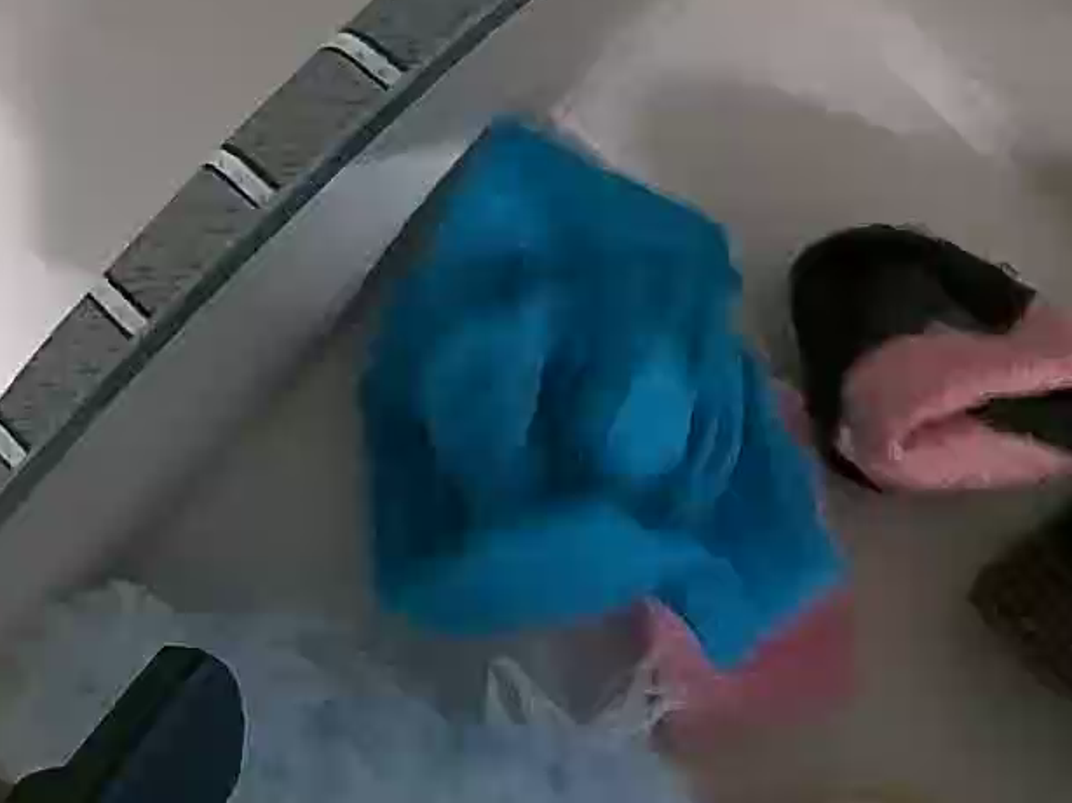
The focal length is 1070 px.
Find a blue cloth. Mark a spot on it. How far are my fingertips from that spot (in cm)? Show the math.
Where the fingertips would meet: at (686, 633), depth ≈ 13.1 cm
Blue cloth: at (574, 425), depth ≈ 16.1 cm
Ahead = object depth - fingertip depth = 16.1 - 13.1 = 3.0 cm
Right of the fingertips ≈ -1.7 cm
Down from the fingertips ≈ -2.4 cm
Straight-line distance = √(ahead² + right² + down²) = √(3.0² + (-1.7)² + (-2.4)²) = 4.2 cm
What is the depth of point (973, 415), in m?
0.194
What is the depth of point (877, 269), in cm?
21.4
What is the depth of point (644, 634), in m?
0.200
